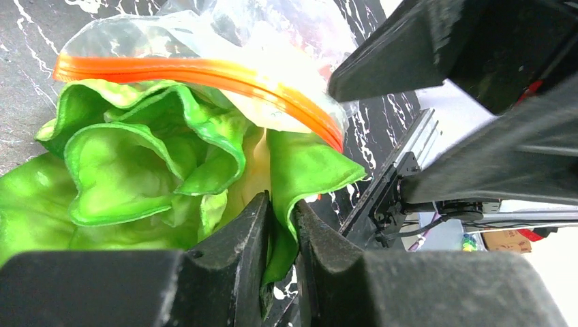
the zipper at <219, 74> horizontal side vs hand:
left
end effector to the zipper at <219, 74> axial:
0.01 m
